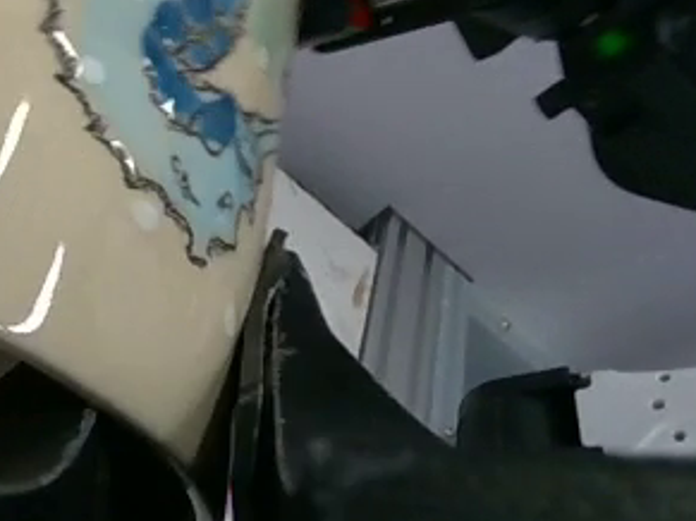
[INFO] depth reading for the spot at (544,285): 31.9 inches
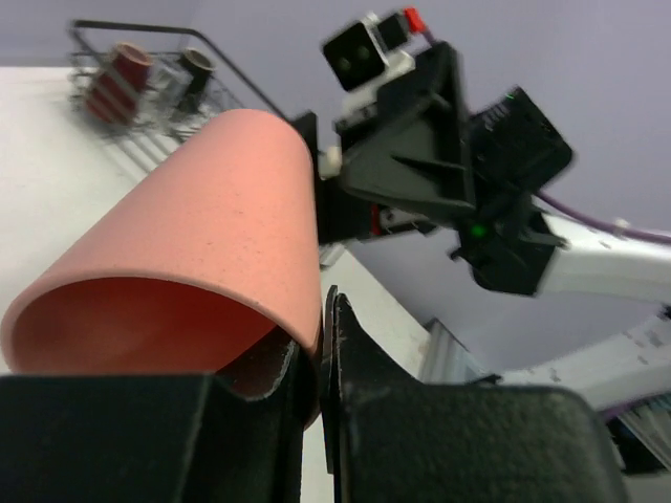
[INFO] depth reading for the spot at (415,157): 8.2 inches
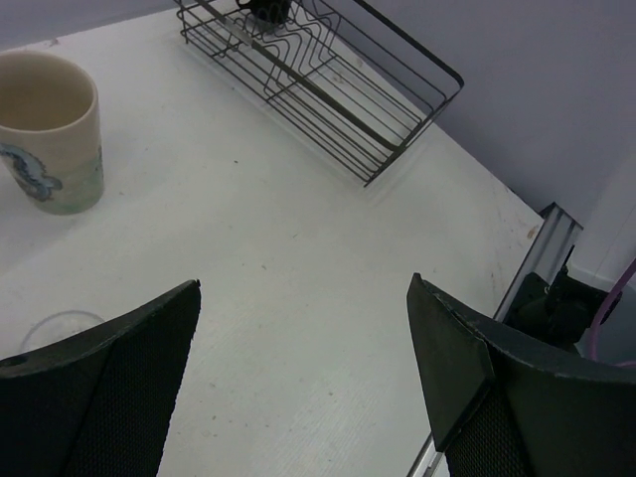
[INFO] depth reading for the spot at (132,41): 22.3 inches
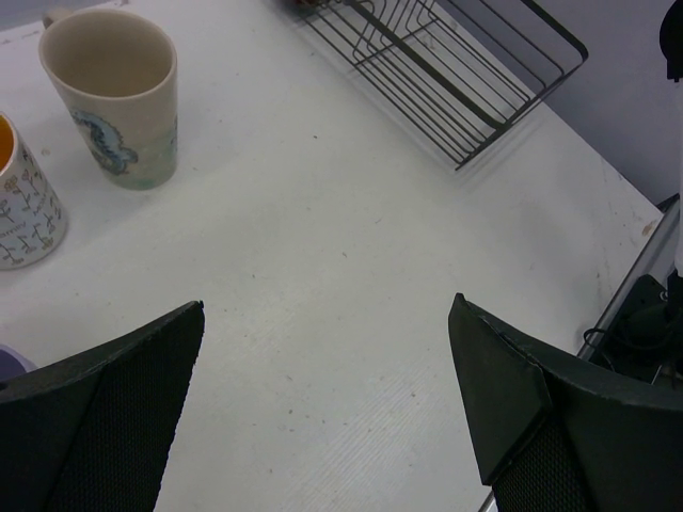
[INFO] depth reading for the spot at (545,364): 3.4 inches
